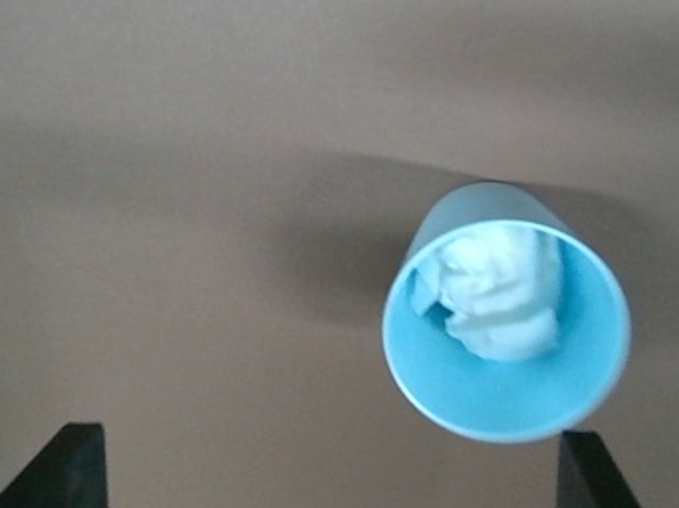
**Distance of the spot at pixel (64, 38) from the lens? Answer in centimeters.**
30.7 cm

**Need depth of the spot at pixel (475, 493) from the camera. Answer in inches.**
14.3 in

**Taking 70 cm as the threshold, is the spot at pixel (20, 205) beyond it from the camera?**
no

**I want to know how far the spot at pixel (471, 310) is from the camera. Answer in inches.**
11.1 in

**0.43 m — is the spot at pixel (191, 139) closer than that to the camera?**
yes

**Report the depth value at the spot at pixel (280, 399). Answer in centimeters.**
35.6 cm

